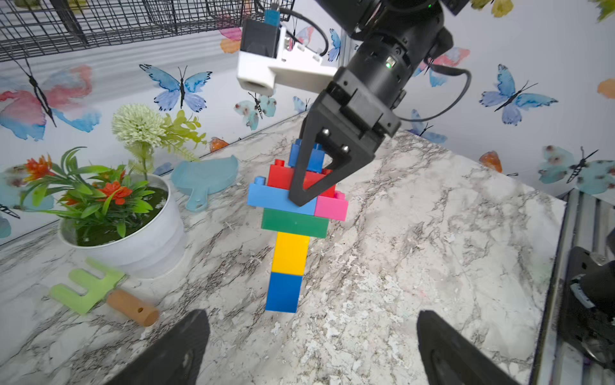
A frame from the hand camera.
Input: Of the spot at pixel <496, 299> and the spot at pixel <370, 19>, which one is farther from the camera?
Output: The spot at pixel <496, 299>
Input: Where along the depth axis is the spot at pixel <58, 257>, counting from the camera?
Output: 36.7 cm
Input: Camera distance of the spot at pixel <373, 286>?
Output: 35.3 cm
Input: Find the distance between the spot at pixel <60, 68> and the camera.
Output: 36.1 cm
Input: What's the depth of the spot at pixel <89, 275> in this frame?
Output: 34.3 cm
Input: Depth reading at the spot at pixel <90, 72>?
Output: 38.6 cm
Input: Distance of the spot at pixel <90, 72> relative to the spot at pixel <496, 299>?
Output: 78.4 cm
